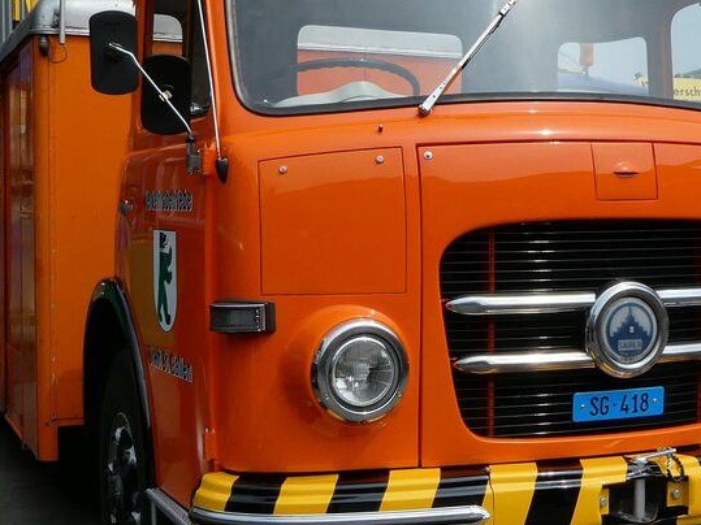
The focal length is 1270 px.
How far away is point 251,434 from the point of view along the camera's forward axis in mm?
3364

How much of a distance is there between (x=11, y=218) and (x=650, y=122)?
3.87 metres

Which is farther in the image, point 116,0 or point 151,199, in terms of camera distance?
point 116,0

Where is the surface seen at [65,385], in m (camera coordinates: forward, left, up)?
(5.74, 1.28, -0.55)

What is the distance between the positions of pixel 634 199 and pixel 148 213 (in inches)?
63.0

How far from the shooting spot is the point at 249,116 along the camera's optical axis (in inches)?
144

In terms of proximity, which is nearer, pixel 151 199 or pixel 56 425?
pixel 151 199

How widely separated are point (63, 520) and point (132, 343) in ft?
6.90

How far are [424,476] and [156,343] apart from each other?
3.42 feet

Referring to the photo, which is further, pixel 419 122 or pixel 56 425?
pixel 56 425

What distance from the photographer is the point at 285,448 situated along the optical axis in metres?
3.35

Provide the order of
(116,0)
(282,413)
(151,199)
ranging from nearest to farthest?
(282,413) < (151,199) < (116,0)

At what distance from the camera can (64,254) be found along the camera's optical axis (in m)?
5.74

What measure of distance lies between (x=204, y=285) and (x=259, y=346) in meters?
0.26

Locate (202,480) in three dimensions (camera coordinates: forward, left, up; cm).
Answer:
(346, 40, -59)

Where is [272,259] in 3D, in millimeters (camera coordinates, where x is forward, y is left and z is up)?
(3355, 206, 10)

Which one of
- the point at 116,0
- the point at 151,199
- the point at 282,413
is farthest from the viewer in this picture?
the point at 116,0

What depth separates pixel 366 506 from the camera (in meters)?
3.28

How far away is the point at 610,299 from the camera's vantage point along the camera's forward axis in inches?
138

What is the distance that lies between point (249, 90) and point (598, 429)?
1396 mm

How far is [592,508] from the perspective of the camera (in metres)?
3.41

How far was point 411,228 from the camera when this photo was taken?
11.1ft

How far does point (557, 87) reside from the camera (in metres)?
3.82
